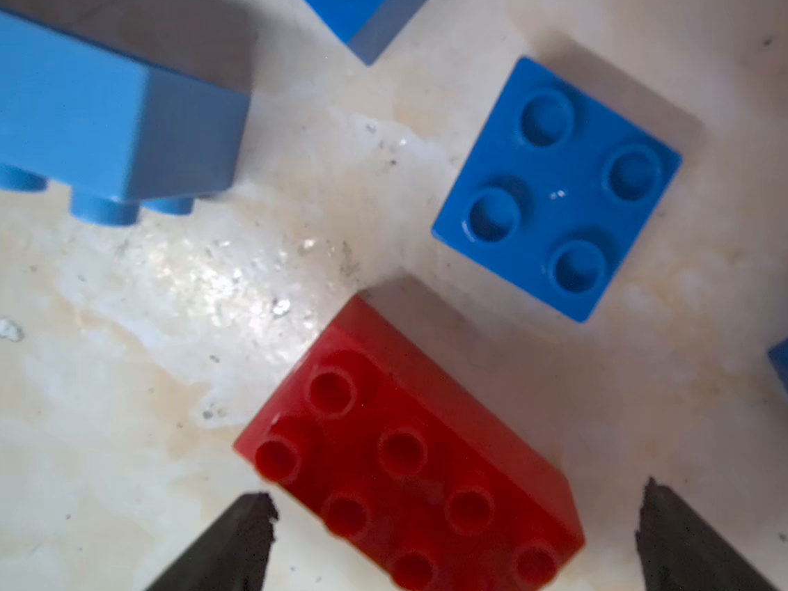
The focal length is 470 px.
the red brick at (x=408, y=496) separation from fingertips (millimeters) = 16
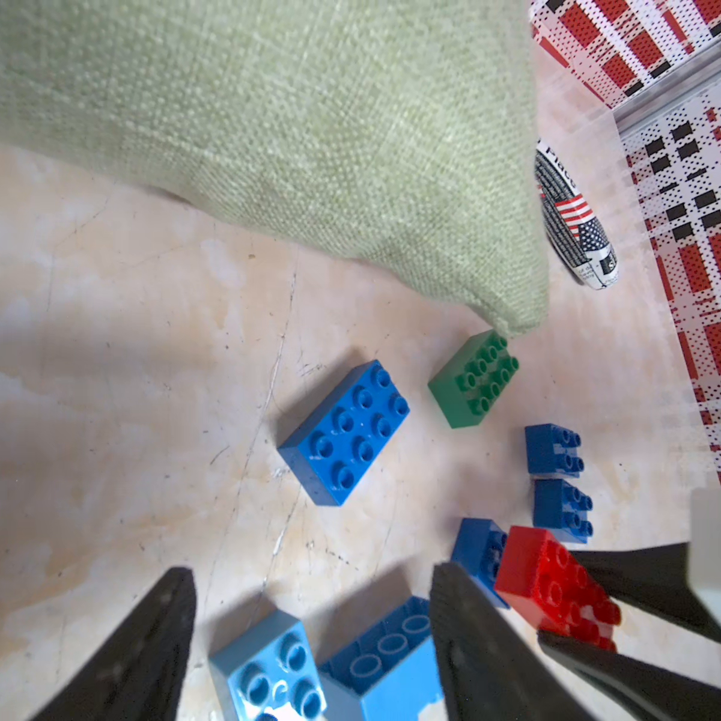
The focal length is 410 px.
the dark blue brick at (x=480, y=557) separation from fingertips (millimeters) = 160
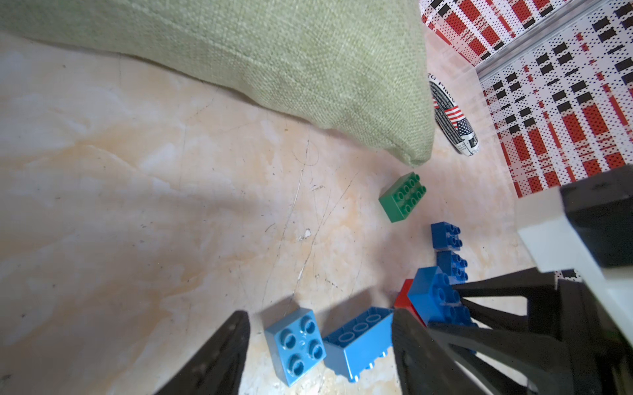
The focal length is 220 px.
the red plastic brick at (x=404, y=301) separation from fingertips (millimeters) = 130
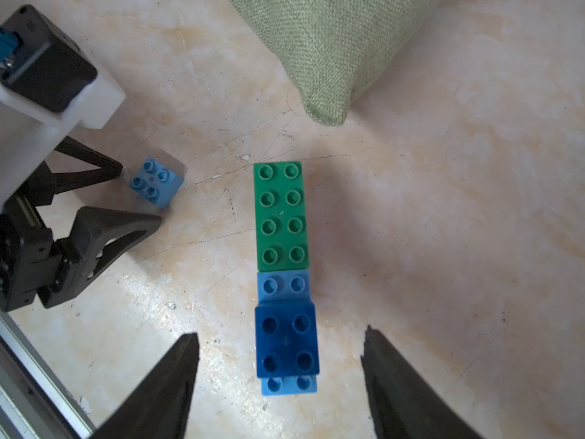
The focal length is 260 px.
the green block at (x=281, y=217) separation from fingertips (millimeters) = 85
